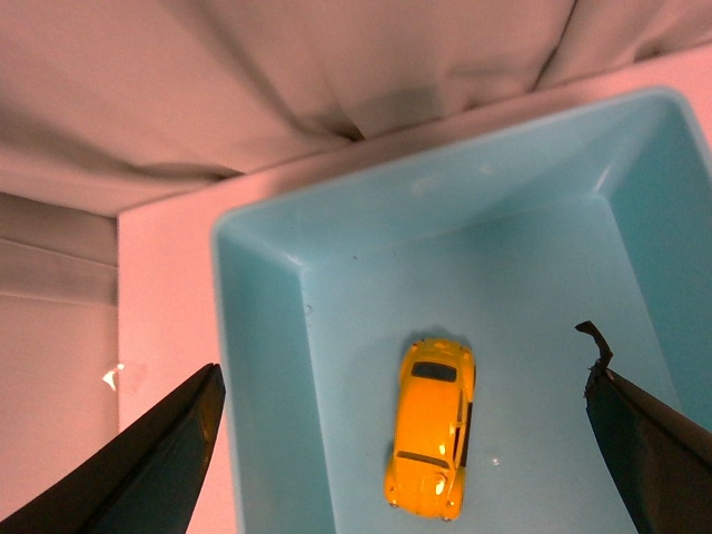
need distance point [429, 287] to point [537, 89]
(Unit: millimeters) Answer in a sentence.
The distance is about 155 mm.
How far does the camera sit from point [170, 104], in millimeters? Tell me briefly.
Roughly 249 mm from the viewpoint.
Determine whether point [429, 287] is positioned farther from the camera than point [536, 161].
Yes
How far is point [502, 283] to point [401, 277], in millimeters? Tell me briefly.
Straight line: 66 mm.
